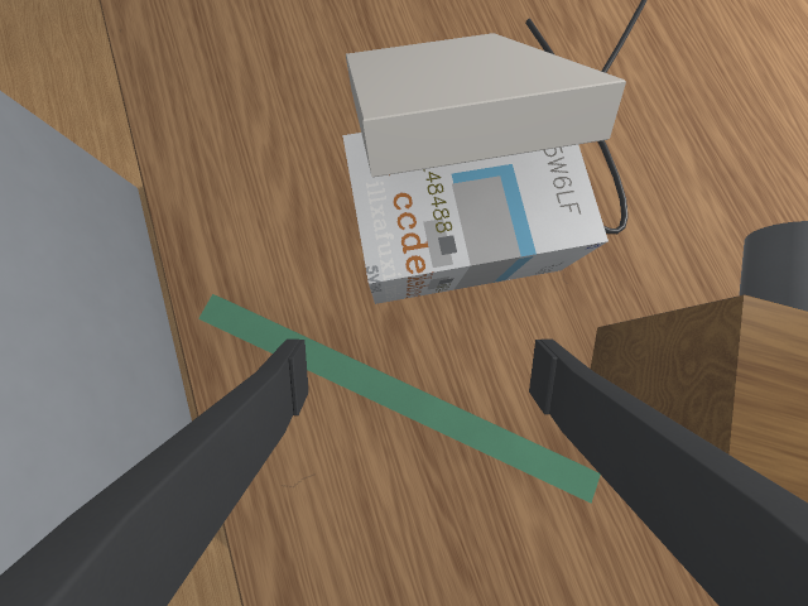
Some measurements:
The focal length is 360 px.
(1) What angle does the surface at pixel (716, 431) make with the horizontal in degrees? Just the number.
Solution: 90
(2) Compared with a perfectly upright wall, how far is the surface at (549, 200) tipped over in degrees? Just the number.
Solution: 90
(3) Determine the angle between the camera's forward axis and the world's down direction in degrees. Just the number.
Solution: 11
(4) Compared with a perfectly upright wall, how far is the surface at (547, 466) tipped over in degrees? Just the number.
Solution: 90
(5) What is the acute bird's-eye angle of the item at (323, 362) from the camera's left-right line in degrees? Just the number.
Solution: 24
